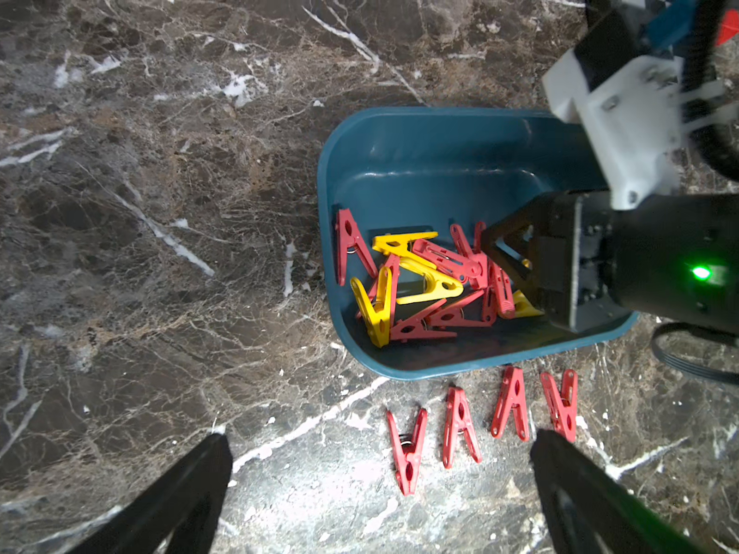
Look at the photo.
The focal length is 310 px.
From the camera, how far is the storage box at x=421, y=159? Answer: ~10.3 inches
From the camera, how far is pixel x=171, y=145? Answer: ~9.2 inches
From the camera, how far is pixel x=158, y=504? Answer: ~2.7 inches
From the camera, how far is pixel x=544, y=263? Answer: ~6.3 inches
From the camera, how far is pixel x=118, y=324? Answer: ~8.4 inches
From the camera, how far is pixel x=276, y=92? Answer: ~10.1 inches
Estimate the real-world distance between the storage box at x=421, y=159 and pixel x=276, y=92. Answer: ~5.1 inches
Does the camera see pixel x=208, y=92 from a shorter distance than pixel x=444, y=30? Return a boolean. Answer: true
